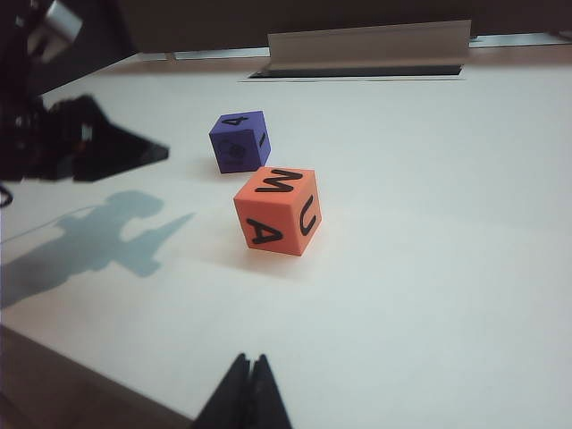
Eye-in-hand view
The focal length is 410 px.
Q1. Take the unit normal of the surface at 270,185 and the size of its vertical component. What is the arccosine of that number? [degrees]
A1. 2

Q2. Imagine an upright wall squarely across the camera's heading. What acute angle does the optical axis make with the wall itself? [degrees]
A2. 56

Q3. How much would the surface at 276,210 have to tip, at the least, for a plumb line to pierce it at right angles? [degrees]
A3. 90

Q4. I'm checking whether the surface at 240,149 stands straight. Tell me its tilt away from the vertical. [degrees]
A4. 3

